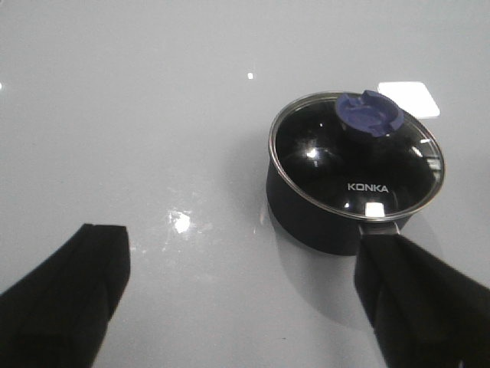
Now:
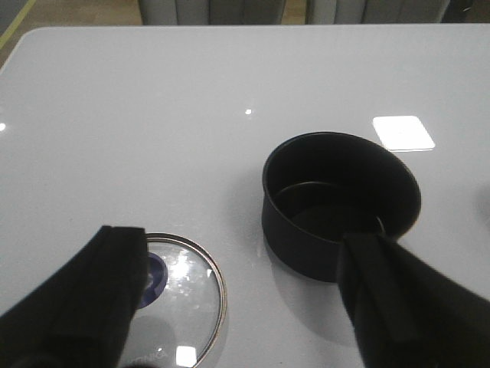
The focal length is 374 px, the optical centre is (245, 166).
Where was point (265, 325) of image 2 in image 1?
[266, 299]
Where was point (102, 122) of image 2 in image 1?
[96, 76]
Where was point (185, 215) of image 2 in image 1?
[184, 180]
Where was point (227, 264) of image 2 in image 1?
[228, 234]
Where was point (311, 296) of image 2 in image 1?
[316, 270]
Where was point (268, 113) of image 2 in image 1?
[276, 70]
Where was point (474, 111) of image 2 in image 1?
out of view
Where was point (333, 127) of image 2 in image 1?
[347, 87]
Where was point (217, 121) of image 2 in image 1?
[220, 78]
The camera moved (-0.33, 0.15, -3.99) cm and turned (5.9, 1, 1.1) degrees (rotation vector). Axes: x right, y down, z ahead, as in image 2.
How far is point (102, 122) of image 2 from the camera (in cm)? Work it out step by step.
Match in image 1: (96, 76)
Lens distortion: small
With the camera's turn undone = (96, 76) rotated by (-5.9, -1, -1.1) degrees = (90, 118)
Shift in x = 90 - 102 = -12 px
Pixels from centre = 90 - 245 = -155 px
Depth = (focal length · move right - pixels from centre · move ahead) / shift = (374 · (-0.33) - (-155) · (-3.99)) / (-12) = (-123.42 - 618.45) / (-12) = -741.87 / (-12) = 61.8 cm
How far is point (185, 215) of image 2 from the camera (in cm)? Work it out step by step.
Match in image 1: (184, 180)
Lens distortion: small
With the camera's turn undone = (184, 180) rotated by (-5.9, -1, -1.1) degrees = (177, 220)
Shift in x = 177 - 185 = -8 px, too small to triangulate
Depth ≈ 48.1 cm
